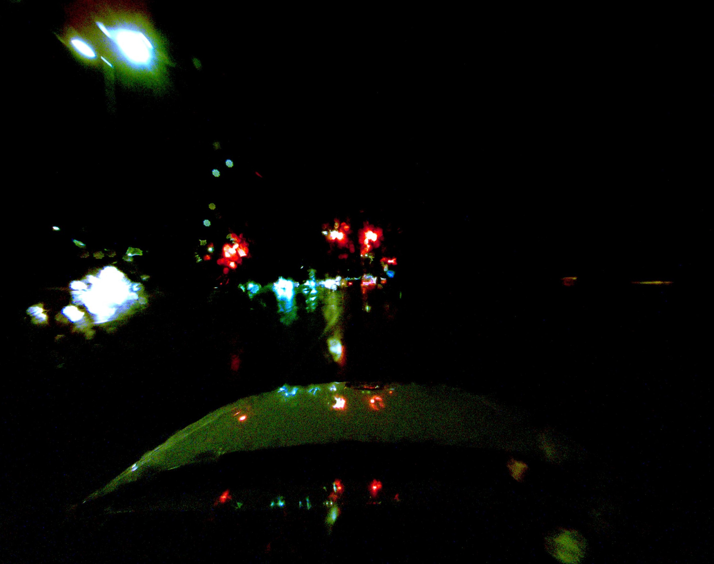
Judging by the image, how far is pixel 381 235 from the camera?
1122 inches

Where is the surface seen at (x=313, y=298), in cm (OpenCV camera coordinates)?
(-700, 248, 3821)

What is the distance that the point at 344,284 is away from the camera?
4028 cm

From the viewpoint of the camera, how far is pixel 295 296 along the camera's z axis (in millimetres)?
37751

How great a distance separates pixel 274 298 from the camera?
2180 centimetres

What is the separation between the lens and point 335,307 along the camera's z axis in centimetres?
1452

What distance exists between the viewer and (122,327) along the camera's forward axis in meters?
8.19

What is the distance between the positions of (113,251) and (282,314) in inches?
239

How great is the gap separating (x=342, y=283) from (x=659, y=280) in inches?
1498

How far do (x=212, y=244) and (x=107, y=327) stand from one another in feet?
135

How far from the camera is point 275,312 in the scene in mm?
12678

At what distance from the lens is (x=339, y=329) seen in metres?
8.12

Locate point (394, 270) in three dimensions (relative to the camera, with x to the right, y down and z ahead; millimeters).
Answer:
(3475, -1048, 28682)

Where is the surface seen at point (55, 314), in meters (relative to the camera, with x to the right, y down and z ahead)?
(-14.50, 1.58, 12.64)

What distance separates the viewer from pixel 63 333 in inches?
280
